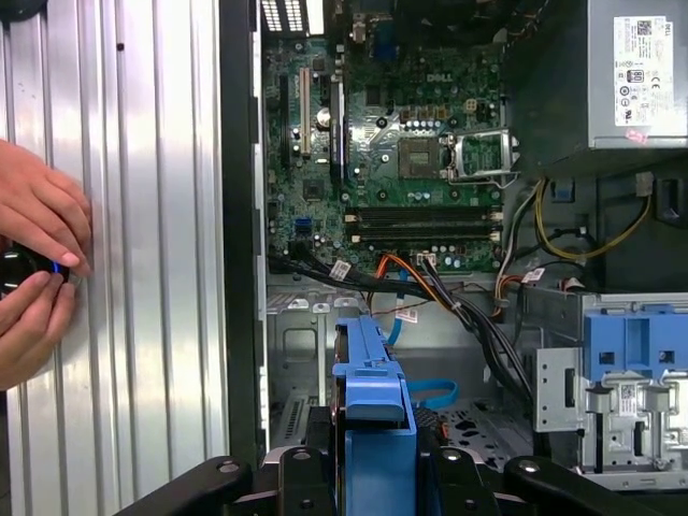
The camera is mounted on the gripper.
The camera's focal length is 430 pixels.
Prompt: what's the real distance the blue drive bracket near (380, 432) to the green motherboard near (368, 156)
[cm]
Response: about 35.7 cm

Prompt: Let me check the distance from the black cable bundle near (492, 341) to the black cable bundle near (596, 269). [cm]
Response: about 15.8 cm

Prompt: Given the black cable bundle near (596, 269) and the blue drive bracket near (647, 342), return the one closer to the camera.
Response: the blue drive bracket

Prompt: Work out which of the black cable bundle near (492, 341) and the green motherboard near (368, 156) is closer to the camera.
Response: the black cable bundle

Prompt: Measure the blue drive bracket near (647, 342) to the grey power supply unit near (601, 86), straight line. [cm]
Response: about 18.5 cm

